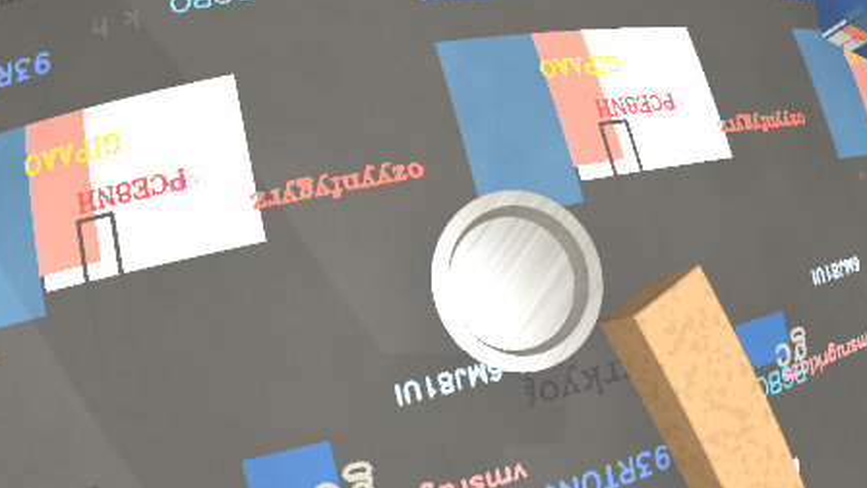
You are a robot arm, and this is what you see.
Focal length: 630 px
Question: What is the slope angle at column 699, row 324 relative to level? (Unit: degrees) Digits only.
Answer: 0

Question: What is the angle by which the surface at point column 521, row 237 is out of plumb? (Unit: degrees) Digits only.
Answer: 90

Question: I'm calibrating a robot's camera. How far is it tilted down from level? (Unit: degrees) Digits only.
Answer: 73

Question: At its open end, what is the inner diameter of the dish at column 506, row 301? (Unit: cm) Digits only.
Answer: 5

